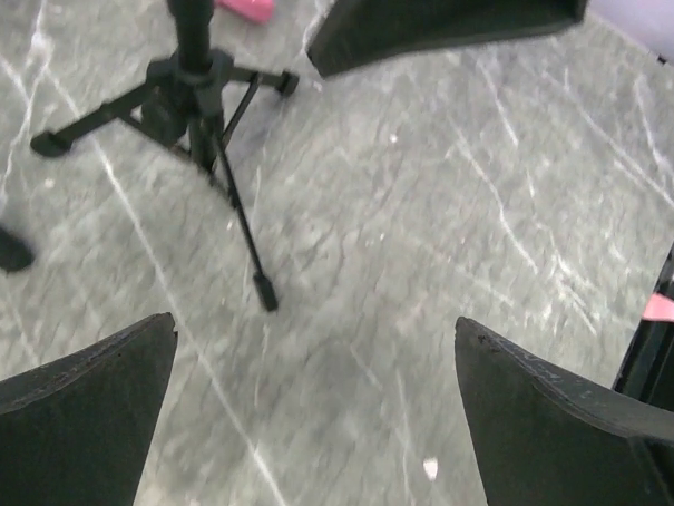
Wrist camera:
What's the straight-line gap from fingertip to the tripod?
0.136 m

